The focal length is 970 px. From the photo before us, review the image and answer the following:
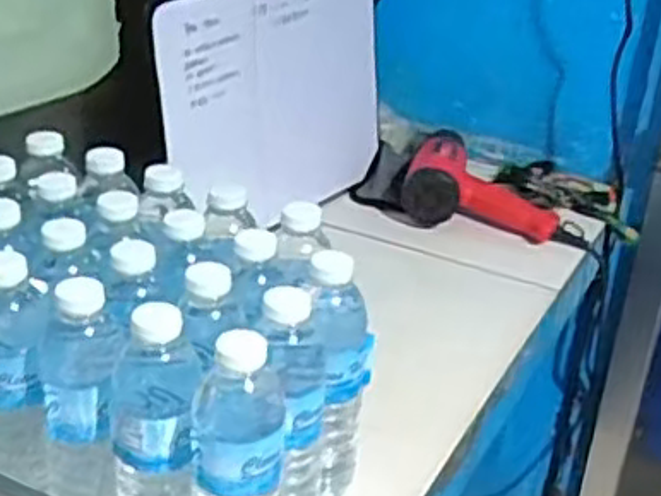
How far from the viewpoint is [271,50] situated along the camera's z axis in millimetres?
1102

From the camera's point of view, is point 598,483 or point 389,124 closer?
point 389,124

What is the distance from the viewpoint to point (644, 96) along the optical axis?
1216 millimetres

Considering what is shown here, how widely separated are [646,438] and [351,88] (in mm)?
1191

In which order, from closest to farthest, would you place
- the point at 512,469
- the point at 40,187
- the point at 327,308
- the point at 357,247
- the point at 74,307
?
the point at 74,307 → the point at 327,308 → the point at 40,187 → the point at 357,247 → the point at 512,469

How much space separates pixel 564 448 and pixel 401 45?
2.173 ft

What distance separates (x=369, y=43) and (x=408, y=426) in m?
0.494

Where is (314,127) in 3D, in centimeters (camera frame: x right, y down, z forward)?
(-2.0, -14.8, 120.0)

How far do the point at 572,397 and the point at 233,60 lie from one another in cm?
74.9

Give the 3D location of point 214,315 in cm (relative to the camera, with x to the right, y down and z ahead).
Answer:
(-8.1, 4.7, 67.9)

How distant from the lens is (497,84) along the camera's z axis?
1.347 meters

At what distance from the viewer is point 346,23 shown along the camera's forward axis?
1203mm

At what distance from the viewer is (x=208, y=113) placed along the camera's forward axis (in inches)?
40.66

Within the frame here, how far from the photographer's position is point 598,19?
1.259m

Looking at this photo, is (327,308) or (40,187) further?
(40,187)

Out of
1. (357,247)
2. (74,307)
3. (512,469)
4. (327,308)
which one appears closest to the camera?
(74,307)

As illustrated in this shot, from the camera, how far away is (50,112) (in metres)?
0.871

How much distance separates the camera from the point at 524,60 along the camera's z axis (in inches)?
52.54

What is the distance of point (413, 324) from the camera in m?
1.113

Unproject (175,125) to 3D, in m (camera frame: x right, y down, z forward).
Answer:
(-0.161, -0.127, 1.013)

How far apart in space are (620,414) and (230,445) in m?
1.190

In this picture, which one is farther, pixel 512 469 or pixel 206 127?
pixel 512 469

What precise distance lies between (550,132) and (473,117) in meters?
0.109
